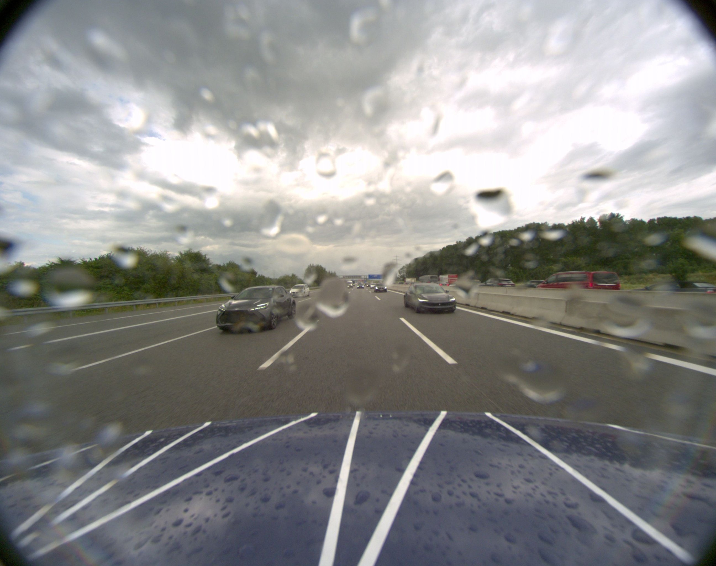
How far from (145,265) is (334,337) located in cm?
3632

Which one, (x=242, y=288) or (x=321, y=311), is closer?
(x=321, y=311)

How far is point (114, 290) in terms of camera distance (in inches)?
1146

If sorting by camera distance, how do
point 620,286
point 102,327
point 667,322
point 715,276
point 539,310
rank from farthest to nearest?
1. point 715,276
2. point 620,286
3. point 102,327
4. point 539,310
5. point 667,322

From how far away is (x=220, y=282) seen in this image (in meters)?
47.3

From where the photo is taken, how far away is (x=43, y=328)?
11.7 meters

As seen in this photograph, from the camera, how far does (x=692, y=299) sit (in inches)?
327

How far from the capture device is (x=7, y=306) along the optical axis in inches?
804

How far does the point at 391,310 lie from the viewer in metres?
14.3

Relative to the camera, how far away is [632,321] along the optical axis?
19.8 ft

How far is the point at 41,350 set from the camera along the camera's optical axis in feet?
23.5

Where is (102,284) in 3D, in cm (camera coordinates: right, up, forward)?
(-2926, 18, 2859)

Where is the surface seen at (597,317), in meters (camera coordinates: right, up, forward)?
(6.57, -0.87, 6.95)

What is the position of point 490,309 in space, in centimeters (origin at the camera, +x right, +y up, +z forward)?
(650, -118, 1246)

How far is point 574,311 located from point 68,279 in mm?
42996

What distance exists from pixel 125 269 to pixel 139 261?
301 centimetres

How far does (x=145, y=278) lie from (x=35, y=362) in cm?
3213

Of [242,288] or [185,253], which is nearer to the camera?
[185,253]

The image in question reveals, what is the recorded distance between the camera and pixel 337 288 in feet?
135

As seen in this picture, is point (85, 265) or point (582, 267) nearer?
point (85, 265)

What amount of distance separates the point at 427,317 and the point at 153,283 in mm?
35255

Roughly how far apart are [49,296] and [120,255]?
1088 cm

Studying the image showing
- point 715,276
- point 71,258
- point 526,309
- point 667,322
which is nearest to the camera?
point 667,322
